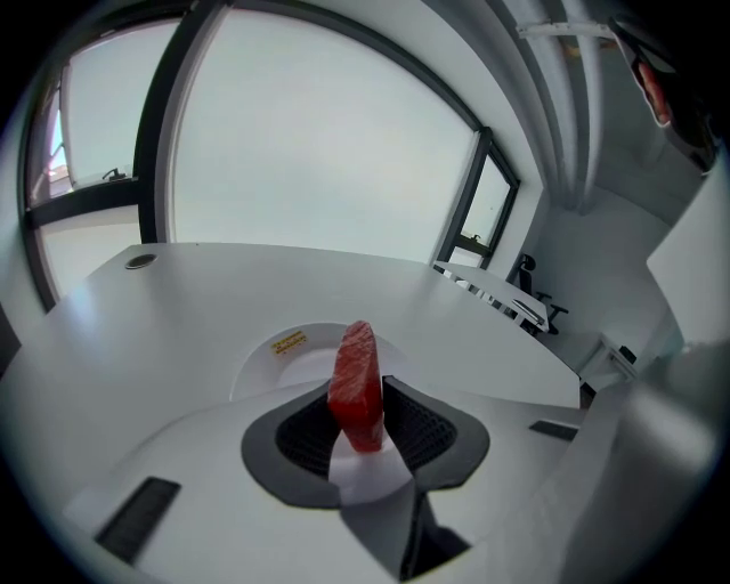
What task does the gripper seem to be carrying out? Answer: It is holding a red item above a table, apparently picking it up or placing it.
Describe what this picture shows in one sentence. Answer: A fisheye view shows a dark gripper holding a red, wedge-like object over a white table, with large windows behind it and more office furniture to the right.
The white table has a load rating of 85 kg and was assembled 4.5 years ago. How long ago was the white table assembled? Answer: 4.5 years ago
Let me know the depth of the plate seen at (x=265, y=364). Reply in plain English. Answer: The camera is 14.2 cm from the plate seen at (x=265, y=364).
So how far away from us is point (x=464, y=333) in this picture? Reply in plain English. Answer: I'd estimate 28.7 cm.
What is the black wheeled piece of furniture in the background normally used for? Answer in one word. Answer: Sitting
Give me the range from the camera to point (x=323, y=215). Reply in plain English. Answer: The camera is 74.0 cm from point (x=323, y=215).
